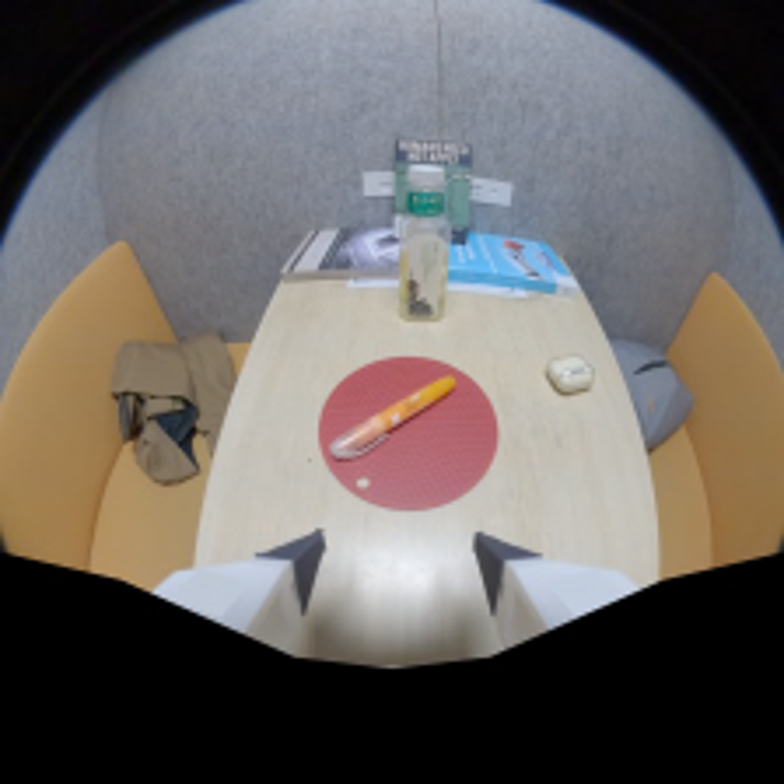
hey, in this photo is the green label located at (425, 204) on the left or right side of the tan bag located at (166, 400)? right
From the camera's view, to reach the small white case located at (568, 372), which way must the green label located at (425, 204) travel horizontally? right
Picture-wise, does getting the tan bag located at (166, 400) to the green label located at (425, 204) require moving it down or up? up
